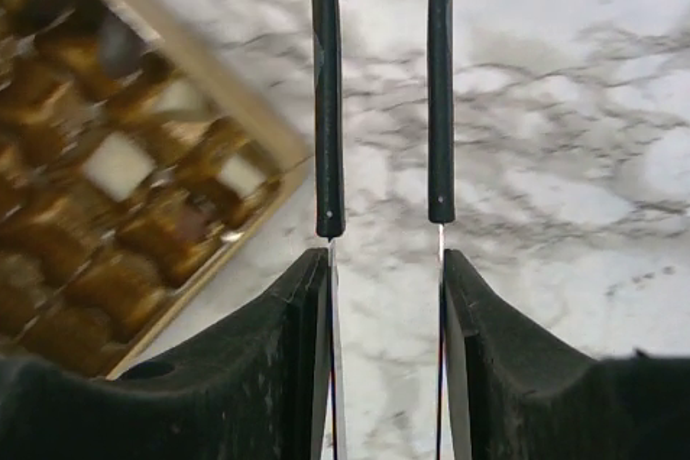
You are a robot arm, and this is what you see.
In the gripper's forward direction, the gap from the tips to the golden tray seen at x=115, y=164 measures 11.9 cm.
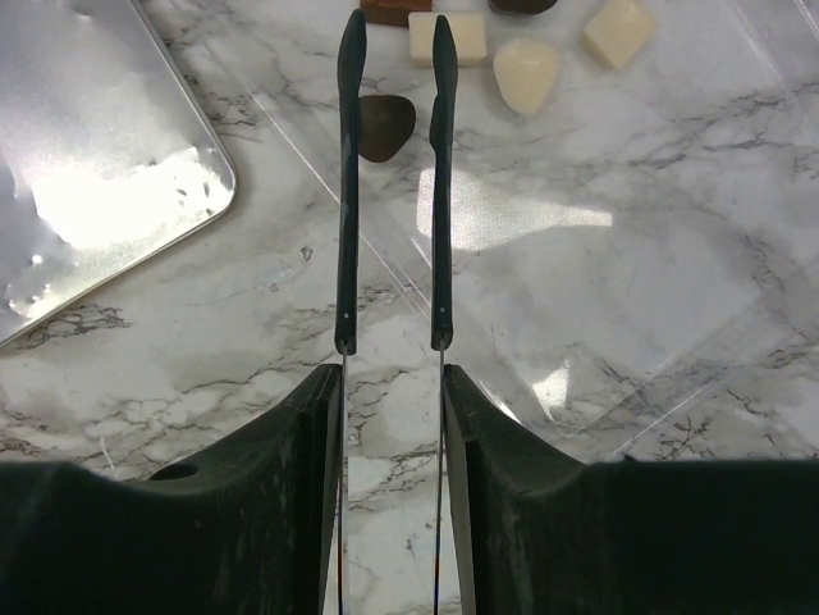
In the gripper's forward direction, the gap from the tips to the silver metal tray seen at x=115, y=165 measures 14.0 cm.
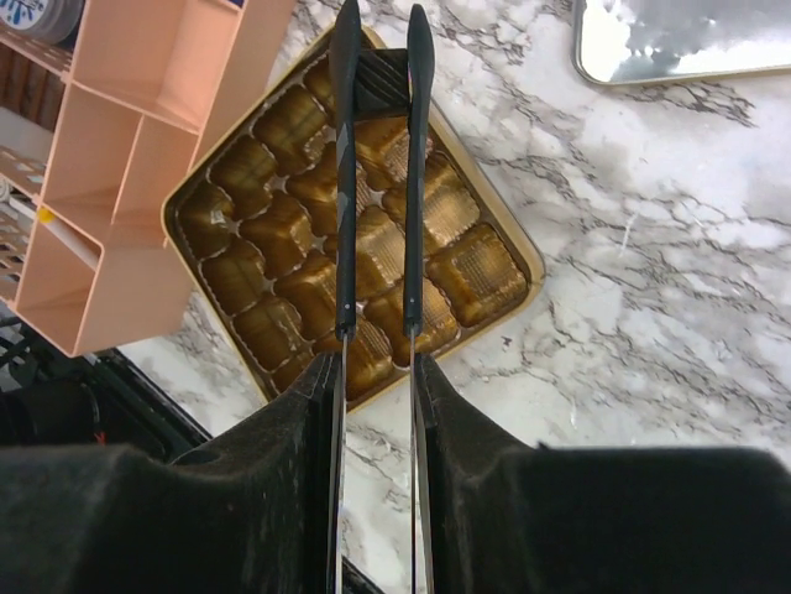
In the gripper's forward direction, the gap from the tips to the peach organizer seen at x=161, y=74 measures 25.3 cm.
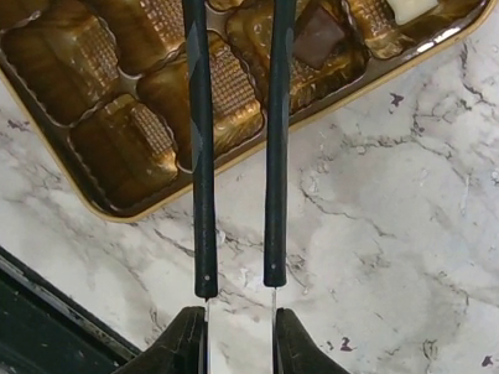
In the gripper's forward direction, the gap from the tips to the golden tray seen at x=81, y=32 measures 14.6 cm.
